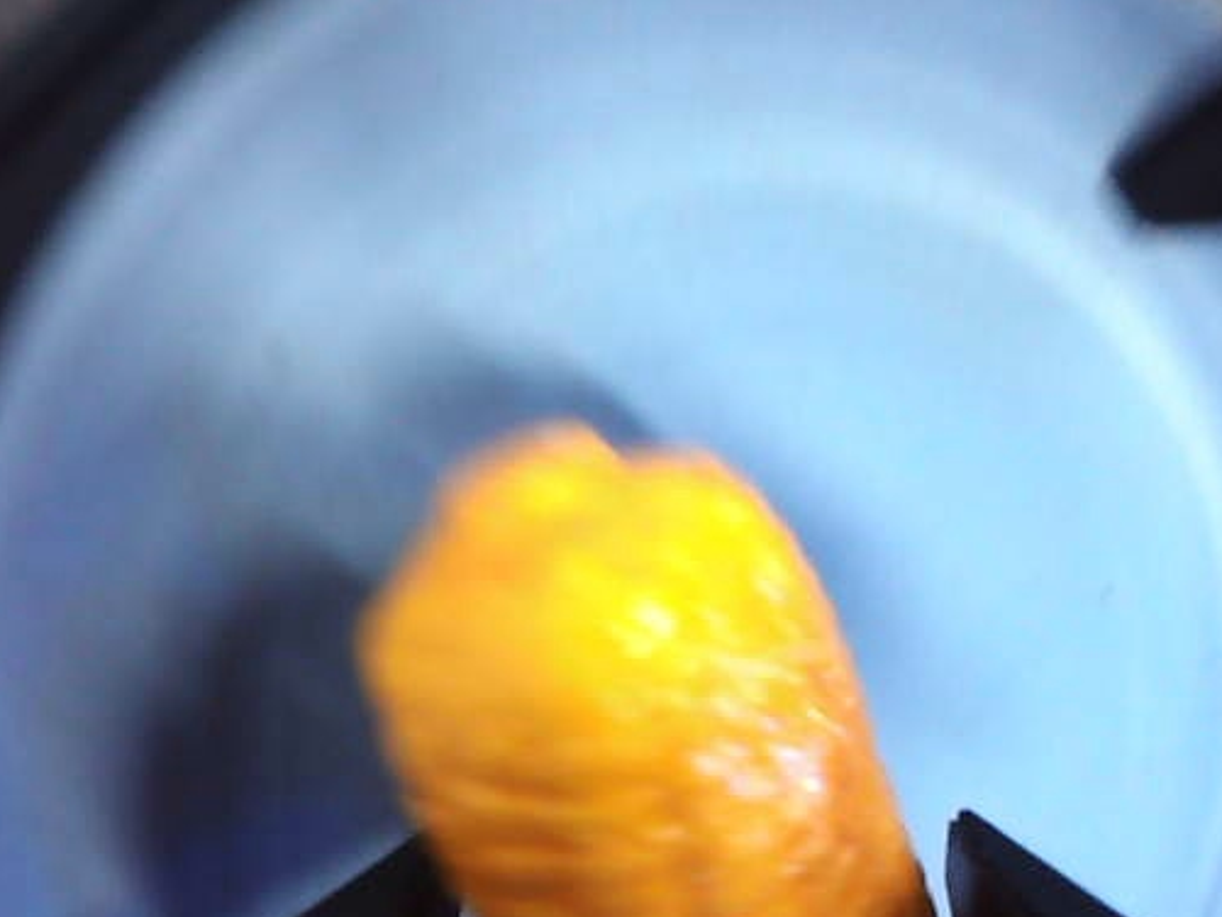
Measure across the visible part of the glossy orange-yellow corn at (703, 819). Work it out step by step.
Actual size ≈ 4.4 cm
Edges: (461, 899), (878, 762)
Size in pixels = √((878 − 461)² + (899 − 762)²) = 439 px
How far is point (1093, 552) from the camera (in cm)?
19.6
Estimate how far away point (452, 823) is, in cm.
10.6
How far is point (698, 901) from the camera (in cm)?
10.3
